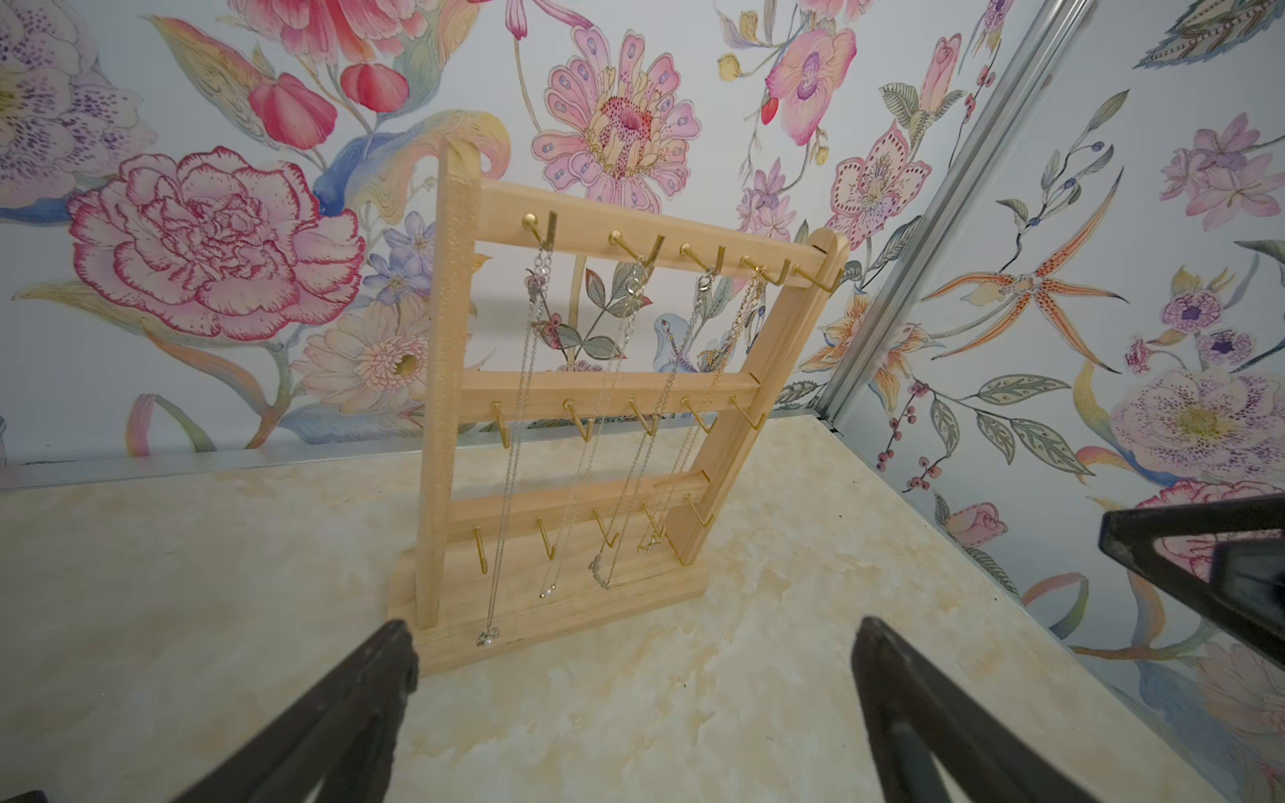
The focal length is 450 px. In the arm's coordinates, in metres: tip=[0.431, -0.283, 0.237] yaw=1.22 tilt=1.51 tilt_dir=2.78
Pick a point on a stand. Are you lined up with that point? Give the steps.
Stand: at (446, 389)
Going straight down, the gripper lands: below the image
Offset right in the image ≈ -0.081 m
Offset up in the image ≈ 0.122 m
Image right, in the arm's axes = (cos(yaw), sin(yaw)) = (cos(1.22), sin(1.22)) = (0.344, 0.939)
Image up, in the arm's axes = (-sin(yaw), cos(yaw)) = (-0.939, 0.344)
Move = offset right × image right + offset up × image up = -0.081 × (0.344, 0.939) + 0.122 × (-0.939, 0.344) = (-0.142, -0.034) m
New position = tip + move = (0.431, -0.283) + (-0.142, -0.034) = (0.289, -0.317) m
Length of the move = √((-0.142)² + (-0.034)²) = 0.146 m
Lined up (within 0.02 m)? 0.146 ≥ 0.02, so no
